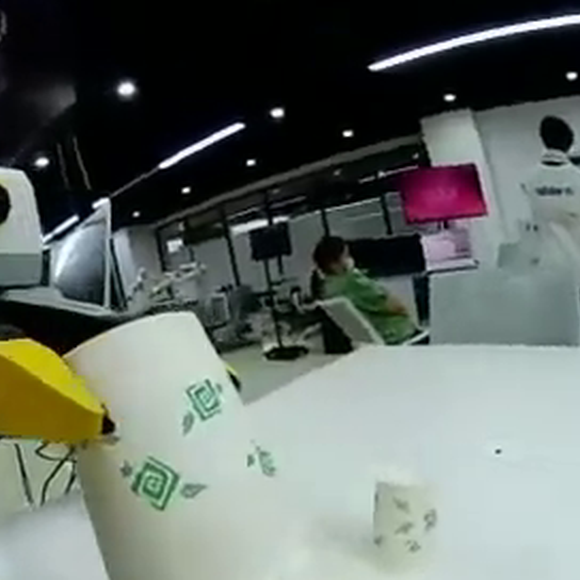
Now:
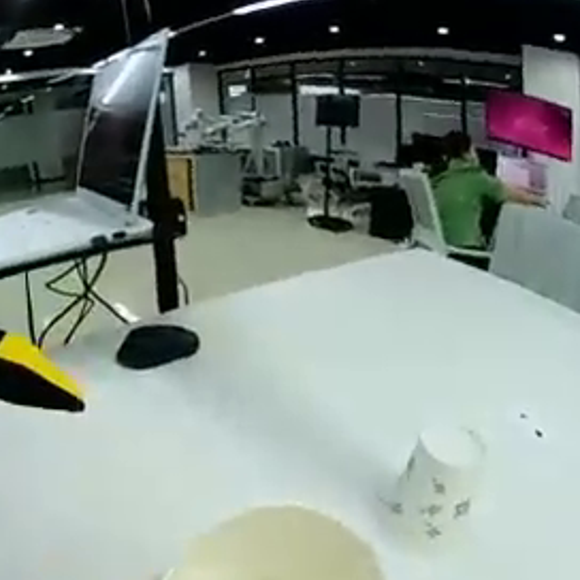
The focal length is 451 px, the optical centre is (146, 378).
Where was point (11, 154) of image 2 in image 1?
out of view
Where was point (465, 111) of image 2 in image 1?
[385, 205]
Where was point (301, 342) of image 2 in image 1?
[270, 449]
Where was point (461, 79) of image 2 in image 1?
[375, 175]
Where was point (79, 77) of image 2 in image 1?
hidden
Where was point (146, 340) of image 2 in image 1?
hidden
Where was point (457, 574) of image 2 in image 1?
[448, 574]
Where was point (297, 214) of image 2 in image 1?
[253, 352]
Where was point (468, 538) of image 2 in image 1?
[450, 546]
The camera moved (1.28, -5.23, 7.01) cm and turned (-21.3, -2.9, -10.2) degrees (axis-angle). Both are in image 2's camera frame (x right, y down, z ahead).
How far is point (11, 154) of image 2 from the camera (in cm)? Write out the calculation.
Match in image 1: out of view, so can't triangulate
Estimated depth ~ 515.2 cm
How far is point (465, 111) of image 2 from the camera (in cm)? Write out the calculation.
Match in image 1: (385, 205)
Lens distortion: too large to triangulate
Estimated depth ~ 327.6 cm
